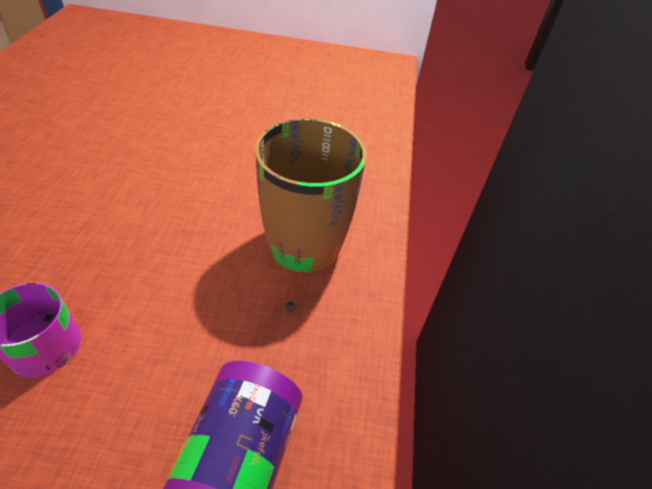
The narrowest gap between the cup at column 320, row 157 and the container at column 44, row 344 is 178 millimeters.
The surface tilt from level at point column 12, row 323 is 89 deg.
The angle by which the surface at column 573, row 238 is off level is 90 deg.
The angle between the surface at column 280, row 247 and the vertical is 8 deg.
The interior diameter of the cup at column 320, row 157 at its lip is 90 millimeters.
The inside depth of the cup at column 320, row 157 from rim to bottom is 120 millimeters.
